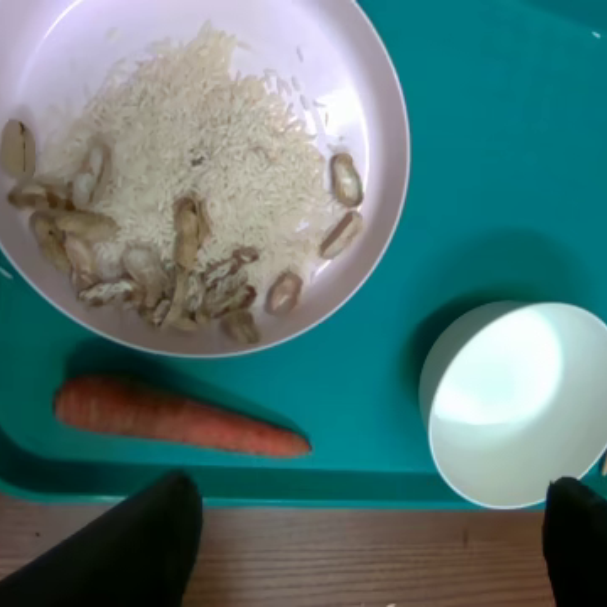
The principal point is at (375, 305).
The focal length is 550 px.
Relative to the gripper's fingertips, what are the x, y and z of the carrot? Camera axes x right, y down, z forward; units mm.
(-121, 11, 151)
